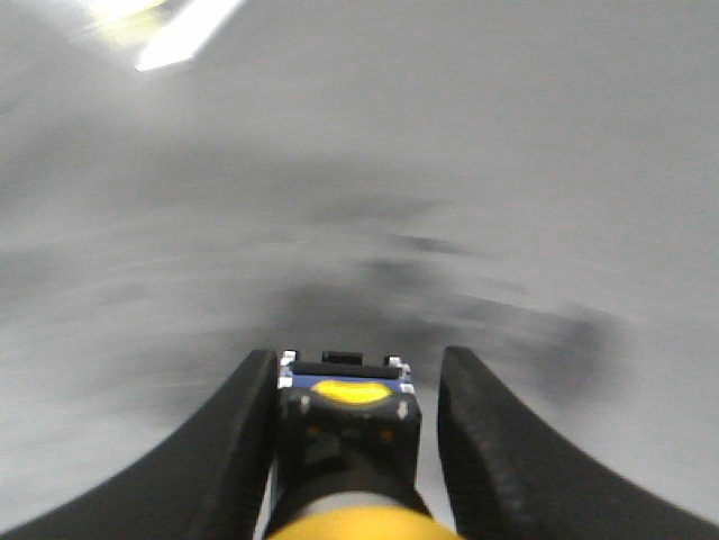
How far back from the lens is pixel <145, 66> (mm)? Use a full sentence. The z-distance from the camera to pixel <145, 66> is 265 mm.
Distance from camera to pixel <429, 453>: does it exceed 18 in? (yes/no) no
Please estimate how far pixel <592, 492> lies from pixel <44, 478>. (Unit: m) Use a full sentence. Between pixel <592, 492> and pixel <44, 478>, the distance is 0.212 m.
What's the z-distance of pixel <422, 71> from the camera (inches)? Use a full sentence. The depth of pixel <422, 71> is 11.2 in.
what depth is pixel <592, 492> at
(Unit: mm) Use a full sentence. The camera is separated from pixel <592, 492> by 69 mm.
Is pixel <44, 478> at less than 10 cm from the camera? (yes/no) no
